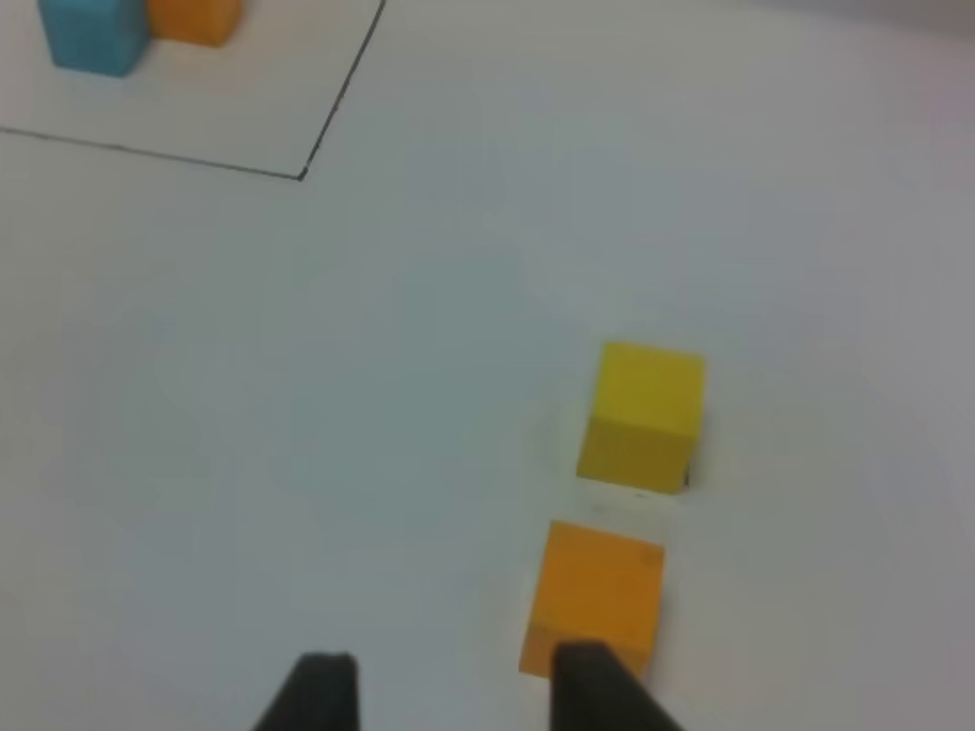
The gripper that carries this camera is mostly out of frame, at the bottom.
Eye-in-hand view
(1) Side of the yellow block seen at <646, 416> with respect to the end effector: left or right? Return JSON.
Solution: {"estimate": "right"}
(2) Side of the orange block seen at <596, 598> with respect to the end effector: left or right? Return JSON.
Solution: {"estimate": "right"}
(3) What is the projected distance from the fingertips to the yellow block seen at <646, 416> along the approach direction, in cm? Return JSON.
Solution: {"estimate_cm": 27.7}
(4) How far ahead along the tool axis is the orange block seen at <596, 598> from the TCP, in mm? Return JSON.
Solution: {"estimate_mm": 211}
